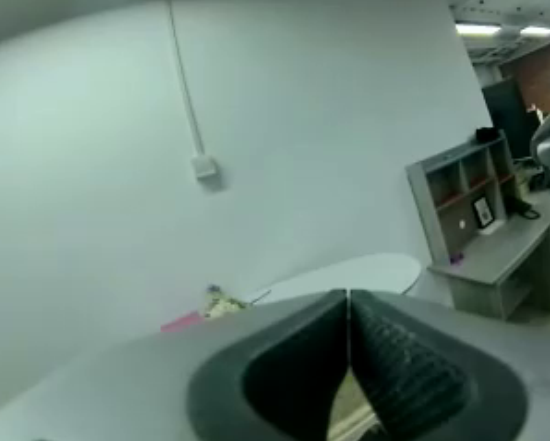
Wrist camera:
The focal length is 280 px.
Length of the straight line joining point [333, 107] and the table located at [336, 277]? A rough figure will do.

79 cm.

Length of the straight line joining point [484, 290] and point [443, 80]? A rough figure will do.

130 cm.

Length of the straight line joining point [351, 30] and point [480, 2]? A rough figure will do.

260 cm.

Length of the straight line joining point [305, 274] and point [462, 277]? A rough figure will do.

77 cm.

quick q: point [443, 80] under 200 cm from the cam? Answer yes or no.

Yes.

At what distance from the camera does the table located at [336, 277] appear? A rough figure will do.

107 cm.

